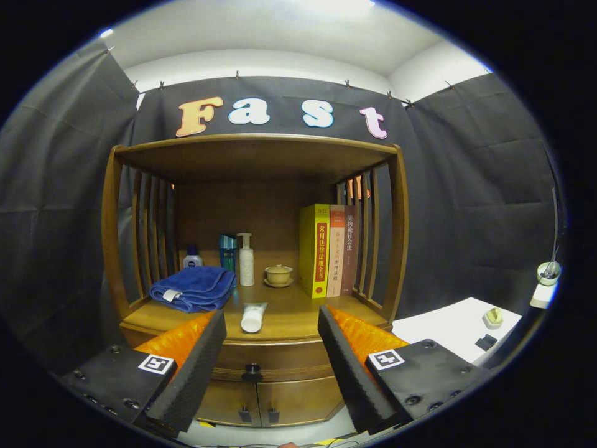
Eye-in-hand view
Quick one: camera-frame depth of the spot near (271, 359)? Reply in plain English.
Depth: 31.7 centimetres.

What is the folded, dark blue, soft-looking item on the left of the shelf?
A folded towel

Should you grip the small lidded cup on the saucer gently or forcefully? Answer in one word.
Gently

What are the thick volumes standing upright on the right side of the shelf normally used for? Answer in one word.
Reading

